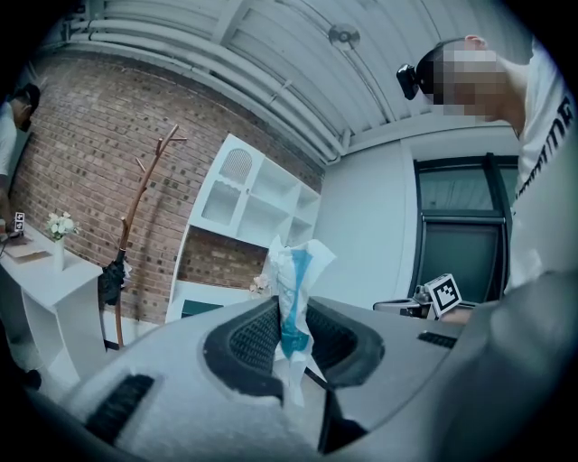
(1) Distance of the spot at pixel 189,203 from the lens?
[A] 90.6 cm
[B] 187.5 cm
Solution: A
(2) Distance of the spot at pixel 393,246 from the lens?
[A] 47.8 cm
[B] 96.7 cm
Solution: B
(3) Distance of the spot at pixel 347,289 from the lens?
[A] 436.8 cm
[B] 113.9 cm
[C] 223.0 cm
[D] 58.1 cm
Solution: B
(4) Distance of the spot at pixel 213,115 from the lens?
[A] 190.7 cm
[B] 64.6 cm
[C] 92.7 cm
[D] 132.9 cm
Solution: C
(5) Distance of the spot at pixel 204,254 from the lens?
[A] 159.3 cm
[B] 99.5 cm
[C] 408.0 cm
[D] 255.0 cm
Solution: B
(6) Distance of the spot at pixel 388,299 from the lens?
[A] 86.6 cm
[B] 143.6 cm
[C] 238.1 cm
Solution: A
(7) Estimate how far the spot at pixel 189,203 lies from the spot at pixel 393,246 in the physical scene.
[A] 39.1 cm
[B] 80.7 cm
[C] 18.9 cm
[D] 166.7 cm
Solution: D
